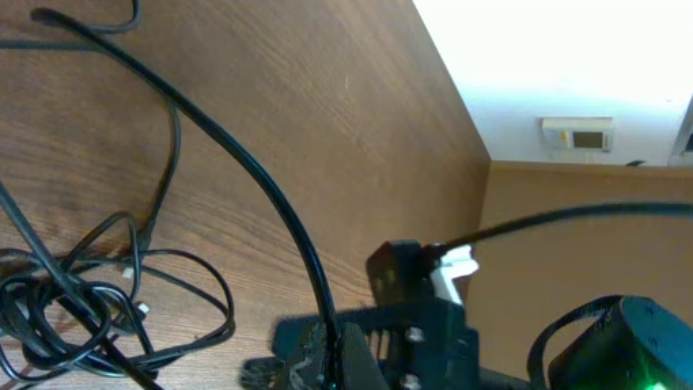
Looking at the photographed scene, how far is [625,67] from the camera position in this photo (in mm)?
659

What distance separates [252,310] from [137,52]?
236 millimetres

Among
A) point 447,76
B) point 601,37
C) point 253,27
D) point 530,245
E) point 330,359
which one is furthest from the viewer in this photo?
point 530,245

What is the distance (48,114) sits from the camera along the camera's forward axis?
0.786 feet

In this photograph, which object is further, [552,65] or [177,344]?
[552,65]

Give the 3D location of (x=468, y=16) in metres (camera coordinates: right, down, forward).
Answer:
(0.176, -0.259, 0.638)

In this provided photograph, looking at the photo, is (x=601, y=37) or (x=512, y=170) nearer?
(x=601, y=37)

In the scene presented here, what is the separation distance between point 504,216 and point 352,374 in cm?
105.8

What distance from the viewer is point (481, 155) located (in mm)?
1026

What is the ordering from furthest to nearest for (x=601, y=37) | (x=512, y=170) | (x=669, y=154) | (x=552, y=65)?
(x=512, y=170) > (x=669, y=154) > (x=552, y=65) > (x=601, y=37)

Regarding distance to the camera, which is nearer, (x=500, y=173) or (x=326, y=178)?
(x=326, y=178)

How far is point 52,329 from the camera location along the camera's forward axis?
241mm

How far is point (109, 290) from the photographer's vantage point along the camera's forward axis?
26.9 cm

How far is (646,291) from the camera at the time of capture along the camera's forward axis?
2.878ft

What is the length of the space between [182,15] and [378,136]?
31.9 centimetres

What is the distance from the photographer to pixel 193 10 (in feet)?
1.031

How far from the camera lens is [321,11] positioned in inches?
17.49

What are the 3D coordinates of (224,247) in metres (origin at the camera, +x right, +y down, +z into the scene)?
(-0.101, 0.044, 0.365)

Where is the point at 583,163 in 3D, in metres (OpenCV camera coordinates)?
(0.533, -0.071, 0.992)

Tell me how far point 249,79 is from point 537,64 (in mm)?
526

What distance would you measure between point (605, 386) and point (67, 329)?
0.294m

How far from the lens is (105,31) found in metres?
0.262

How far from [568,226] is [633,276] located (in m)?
0.158
